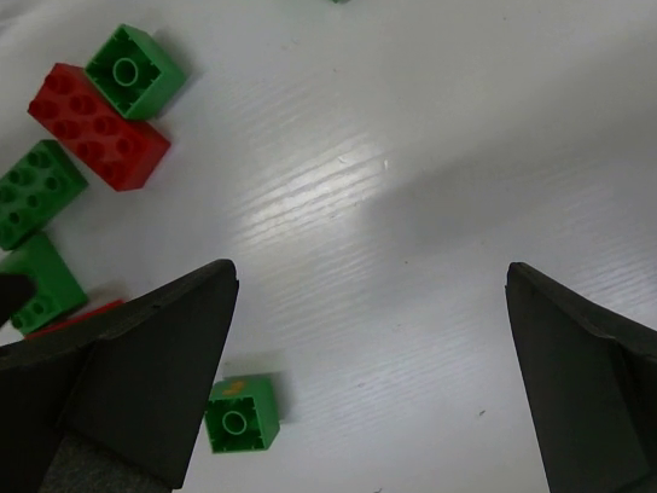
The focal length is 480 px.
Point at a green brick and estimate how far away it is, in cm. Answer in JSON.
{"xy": [45, 180], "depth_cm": 25.1}
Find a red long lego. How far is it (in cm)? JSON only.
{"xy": [123, 152], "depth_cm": 23.4}
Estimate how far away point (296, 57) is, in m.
0.233
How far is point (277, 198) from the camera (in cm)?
24.5
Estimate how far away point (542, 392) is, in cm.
11.6
